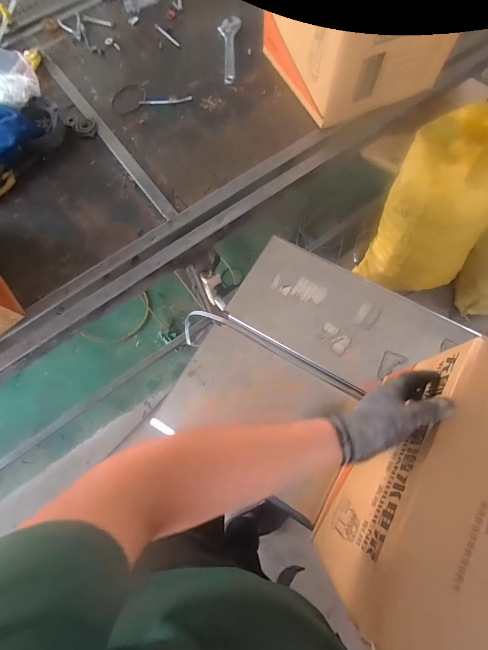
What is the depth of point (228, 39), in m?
0.967
